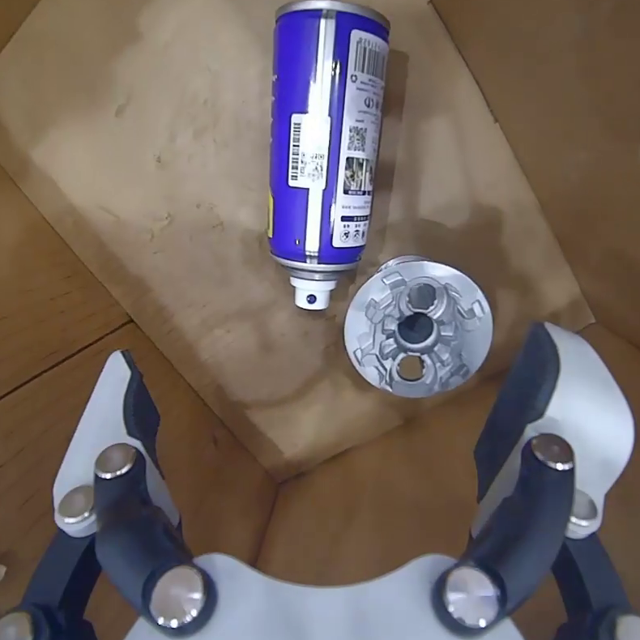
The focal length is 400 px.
Set the gripper width for the blue spray can: how wide is it (m)? Round it. Leave out the unit.
0.04
How long would the blue spray can be if I held it up to a ruler (m)? Round it. Leave out the unit.
0.12
